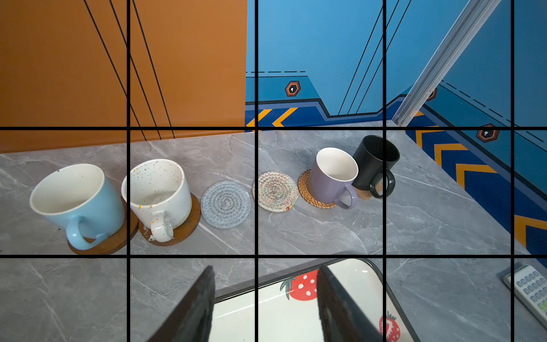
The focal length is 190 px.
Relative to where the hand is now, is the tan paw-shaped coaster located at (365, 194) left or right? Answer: right
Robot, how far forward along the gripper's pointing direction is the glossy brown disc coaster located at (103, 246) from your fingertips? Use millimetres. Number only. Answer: 175
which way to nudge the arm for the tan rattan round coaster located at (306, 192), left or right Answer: right
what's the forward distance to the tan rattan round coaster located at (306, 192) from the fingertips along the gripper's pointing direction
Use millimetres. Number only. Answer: 313
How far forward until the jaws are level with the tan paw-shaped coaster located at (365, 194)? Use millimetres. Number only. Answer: 322
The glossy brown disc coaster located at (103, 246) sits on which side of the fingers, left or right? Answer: left
